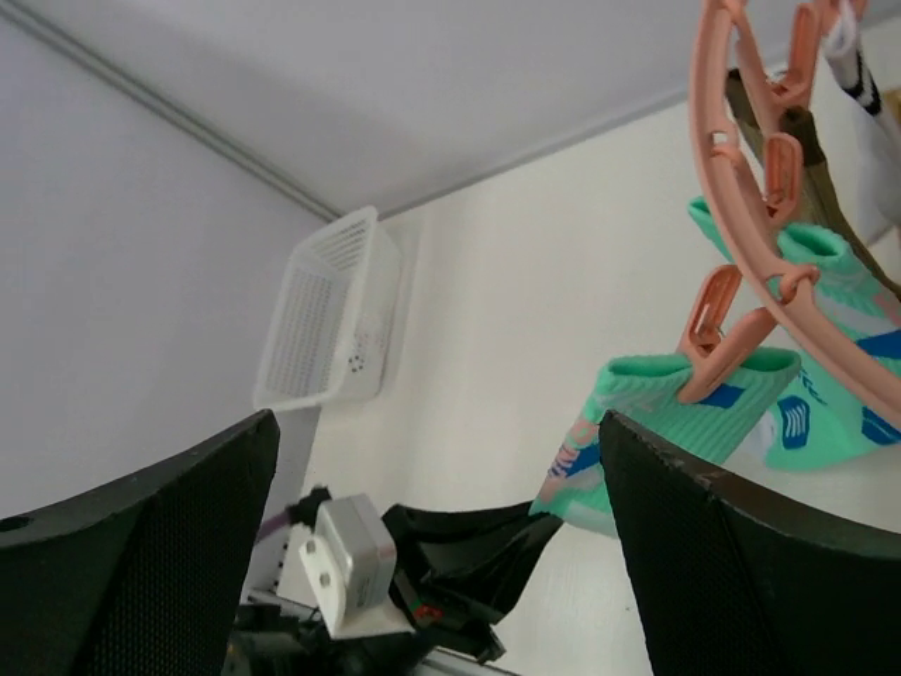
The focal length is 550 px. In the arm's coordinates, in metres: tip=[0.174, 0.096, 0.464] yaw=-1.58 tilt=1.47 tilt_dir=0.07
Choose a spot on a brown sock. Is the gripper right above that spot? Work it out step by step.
Brown sock: pixel (821, 210)
Going straight down, the gripper lands at: (799, 601)
Error right in the image ≈ 0.107 m
Error up in the image ≈ 0.110 m
Image right, in the arm's axes = (cos(yaw), sin(yaw)) = (cos(-1.58), sin(-1.58)) = (-0.009, -1.000)
Image up, in the arm's axes = (-sin(yaw), cos(yaw)) = (1.000, -0.009)
Move = error right · image right + error up · image up = 0.107 · (-0.009, -1.000) + 0.110 · (1.000, -0.009) = (0.109, -0.108) m
Goal = tip + move = (0.174, 0.096) + (0.109, -0.108) = (0.283, -0.012) m
Distance to move = √(0.109² + (-0.108)²) = 0.153 m
Lined up (within 0.02 m)? 0.153 ≥ 0.02, so no
